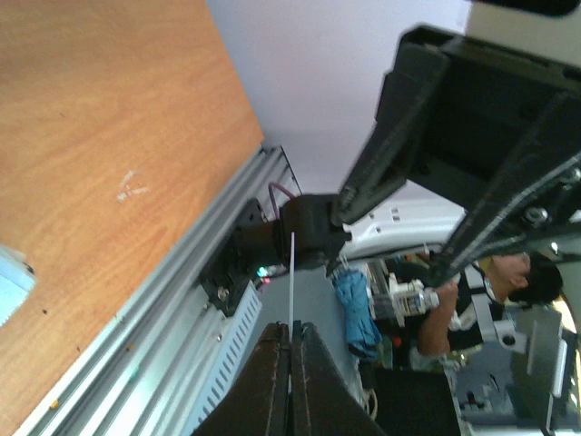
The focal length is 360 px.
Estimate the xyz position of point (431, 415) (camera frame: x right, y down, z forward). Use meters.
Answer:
(0.463, 0.643, 1.131)

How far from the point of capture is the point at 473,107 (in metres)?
0.148

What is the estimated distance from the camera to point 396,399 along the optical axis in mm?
1200

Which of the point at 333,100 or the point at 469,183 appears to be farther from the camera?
the point at 333,100

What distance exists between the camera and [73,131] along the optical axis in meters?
0.300

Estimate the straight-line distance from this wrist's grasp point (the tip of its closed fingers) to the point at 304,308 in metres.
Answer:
0.581

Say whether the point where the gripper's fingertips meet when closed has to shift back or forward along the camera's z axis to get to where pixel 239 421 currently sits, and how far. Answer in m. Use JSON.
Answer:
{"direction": "back", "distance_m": 0.043}

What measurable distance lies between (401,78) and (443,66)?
0.016m

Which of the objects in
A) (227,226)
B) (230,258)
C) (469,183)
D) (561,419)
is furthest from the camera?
(561,419)

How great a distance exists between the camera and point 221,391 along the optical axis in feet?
1.278

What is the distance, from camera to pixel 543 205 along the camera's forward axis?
14.4 cm

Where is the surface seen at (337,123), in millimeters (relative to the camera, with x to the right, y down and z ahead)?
(96, -179, 690)

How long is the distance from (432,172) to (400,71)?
5.8 cm

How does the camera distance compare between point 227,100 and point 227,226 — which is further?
point 227,100

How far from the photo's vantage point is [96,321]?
0.279 metres

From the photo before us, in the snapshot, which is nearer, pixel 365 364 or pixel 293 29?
pixel 293 29

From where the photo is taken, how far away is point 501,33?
5.53 inches

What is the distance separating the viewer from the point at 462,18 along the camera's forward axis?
1.798ft

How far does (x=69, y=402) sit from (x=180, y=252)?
0.173 m

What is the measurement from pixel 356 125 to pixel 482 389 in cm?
306.5

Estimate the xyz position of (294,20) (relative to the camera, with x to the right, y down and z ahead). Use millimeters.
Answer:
(12, -331, 601)

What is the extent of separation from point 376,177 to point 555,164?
0.056m

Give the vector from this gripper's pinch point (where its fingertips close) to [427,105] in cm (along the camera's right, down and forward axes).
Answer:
(5.5, -7.8, 4.7)

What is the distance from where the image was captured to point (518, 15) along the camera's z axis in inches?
5.22

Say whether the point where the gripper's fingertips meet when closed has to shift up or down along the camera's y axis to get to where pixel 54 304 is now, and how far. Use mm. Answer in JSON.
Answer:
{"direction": "down", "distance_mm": 30}

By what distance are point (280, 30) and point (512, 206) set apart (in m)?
0.600

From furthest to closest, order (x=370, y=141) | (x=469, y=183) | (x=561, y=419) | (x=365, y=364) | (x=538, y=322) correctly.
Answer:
(x=365, y=364) > (x=538, y=322) > (x=561, y=419) > (x=469, y=183) > (x=370, y=141)
